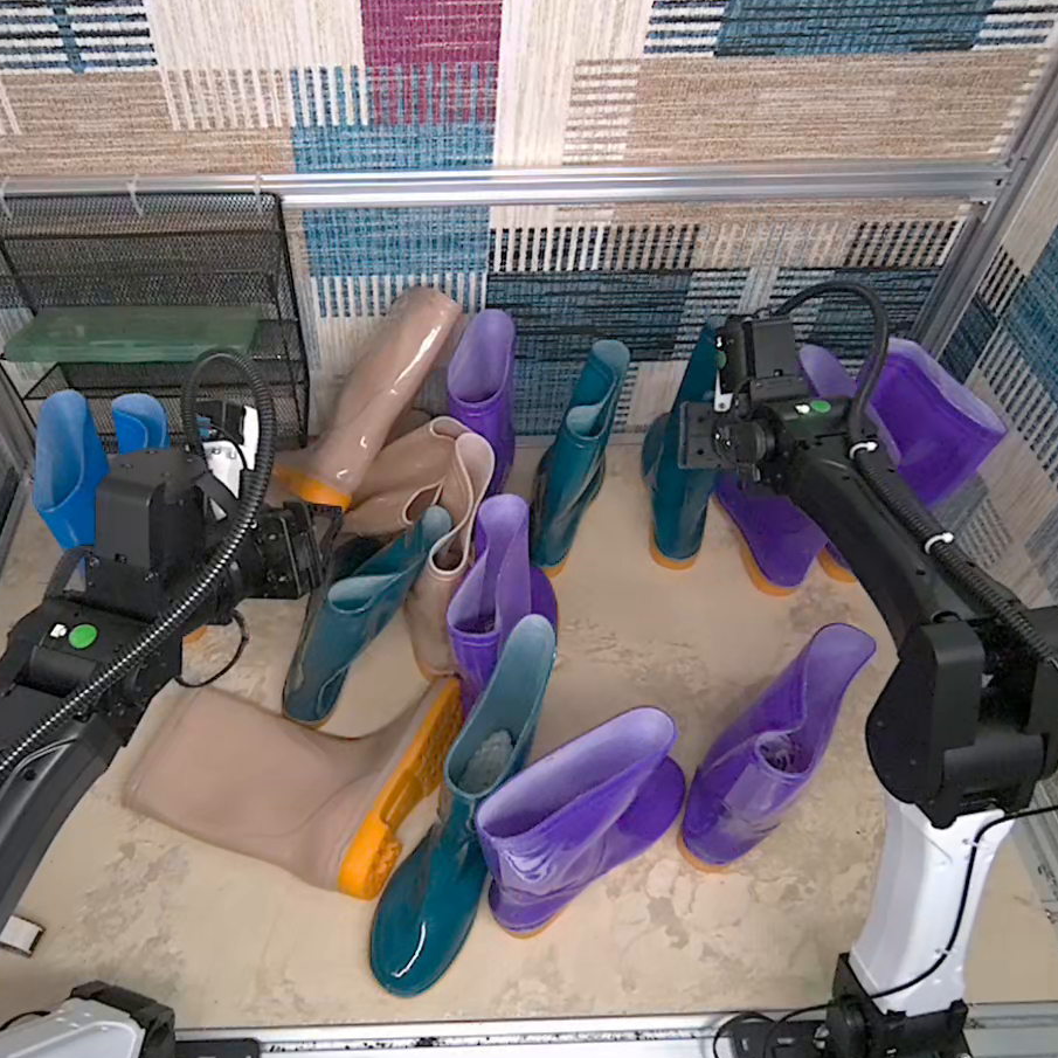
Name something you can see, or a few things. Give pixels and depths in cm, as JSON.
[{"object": "beige boot lying front", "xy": [311, 807], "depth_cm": 86.1}, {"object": "green tray on shelf", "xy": [47, 334], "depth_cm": 100.5}, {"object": "teal boot front", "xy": [430, 906], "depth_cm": 79.2}, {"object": "black wire mesh shelf", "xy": [188, 303], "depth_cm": 109.7}]
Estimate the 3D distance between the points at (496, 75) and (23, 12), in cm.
44.9
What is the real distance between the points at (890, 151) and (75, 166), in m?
0.87
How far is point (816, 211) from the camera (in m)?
1.01
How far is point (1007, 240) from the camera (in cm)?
99.7
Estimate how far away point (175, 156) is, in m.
0.94
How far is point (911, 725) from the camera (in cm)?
54.4
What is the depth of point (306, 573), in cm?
64.1
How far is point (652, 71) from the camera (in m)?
0.89
